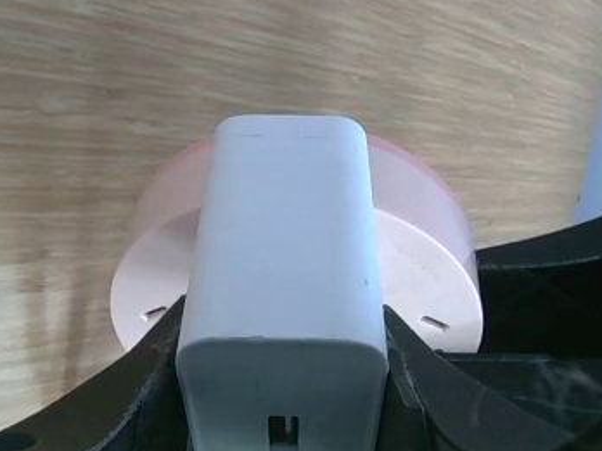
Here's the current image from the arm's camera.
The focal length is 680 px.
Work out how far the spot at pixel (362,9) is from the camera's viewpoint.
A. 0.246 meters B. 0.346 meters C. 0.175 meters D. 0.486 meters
B

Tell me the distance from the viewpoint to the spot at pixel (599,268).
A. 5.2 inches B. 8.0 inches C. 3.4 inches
B

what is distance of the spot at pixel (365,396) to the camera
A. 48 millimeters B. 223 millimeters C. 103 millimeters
C

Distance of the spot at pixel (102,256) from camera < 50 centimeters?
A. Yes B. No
A

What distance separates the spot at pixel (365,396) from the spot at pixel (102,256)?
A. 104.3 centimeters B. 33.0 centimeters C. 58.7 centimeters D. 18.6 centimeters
D

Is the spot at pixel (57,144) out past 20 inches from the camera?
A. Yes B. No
B

